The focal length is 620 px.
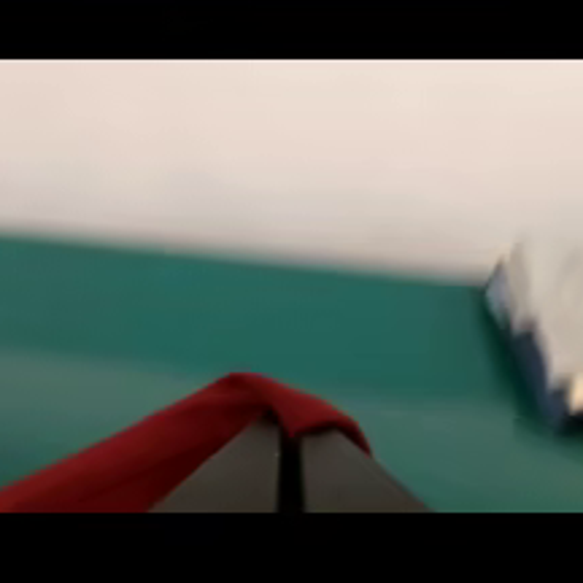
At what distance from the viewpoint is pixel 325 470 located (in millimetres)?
117

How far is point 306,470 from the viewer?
0.392ft

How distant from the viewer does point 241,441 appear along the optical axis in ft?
0.433

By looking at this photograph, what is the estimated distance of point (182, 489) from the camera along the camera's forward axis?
10.9 cm

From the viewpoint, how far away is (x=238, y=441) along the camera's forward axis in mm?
132

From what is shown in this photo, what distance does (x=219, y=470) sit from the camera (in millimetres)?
116

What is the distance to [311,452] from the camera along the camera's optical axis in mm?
127

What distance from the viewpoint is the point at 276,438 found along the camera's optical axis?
135mm

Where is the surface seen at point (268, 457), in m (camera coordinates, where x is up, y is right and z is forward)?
(-0.034, -0.005, 0.124)

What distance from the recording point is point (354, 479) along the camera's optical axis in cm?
11.4
